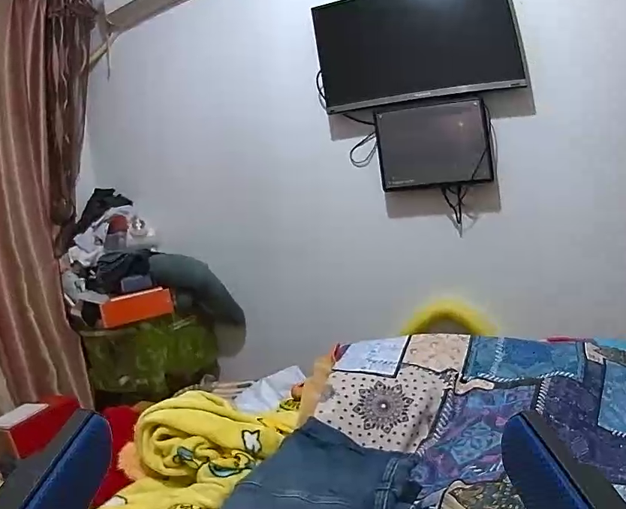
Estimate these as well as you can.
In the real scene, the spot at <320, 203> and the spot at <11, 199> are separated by 1.3 m, point to point.
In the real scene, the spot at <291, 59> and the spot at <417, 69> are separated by 0.5 m, point to point.
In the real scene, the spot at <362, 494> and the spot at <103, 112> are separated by 2.3 m, point to point.
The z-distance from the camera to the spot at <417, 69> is 1.5 m.
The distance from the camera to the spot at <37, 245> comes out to 1.8 m.
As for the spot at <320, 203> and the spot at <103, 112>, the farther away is the spot at <103, 112>.
